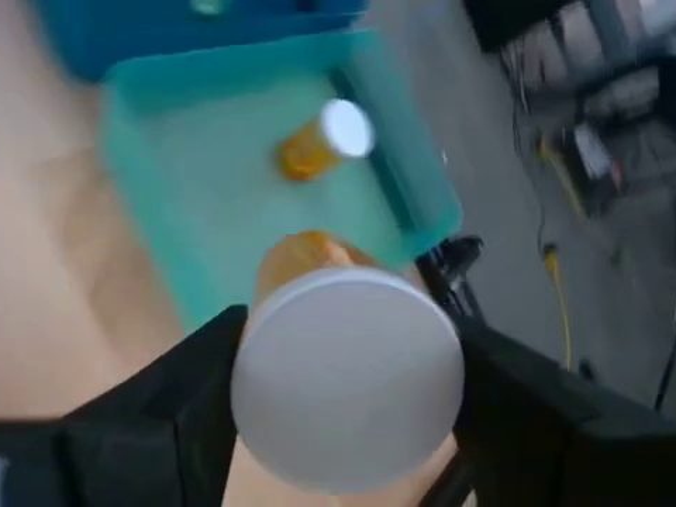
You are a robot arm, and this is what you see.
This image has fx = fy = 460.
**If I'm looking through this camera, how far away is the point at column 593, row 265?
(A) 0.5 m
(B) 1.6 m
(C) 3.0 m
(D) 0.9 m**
(C)

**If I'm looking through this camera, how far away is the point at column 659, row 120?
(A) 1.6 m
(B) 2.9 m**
(B)

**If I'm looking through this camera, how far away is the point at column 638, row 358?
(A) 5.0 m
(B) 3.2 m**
(B)

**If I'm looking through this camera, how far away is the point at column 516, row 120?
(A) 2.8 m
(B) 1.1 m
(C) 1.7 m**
(A)

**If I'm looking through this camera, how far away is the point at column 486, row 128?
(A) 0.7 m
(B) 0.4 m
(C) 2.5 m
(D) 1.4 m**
(C)

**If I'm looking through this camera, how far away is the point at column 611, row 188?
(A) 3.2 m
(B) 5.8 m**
(A)

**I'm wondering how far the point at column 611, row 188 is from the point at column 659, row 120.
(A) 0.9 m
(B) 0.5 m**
(B)

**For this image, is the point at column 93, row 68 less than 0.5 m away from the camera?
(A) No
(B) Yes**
(B)

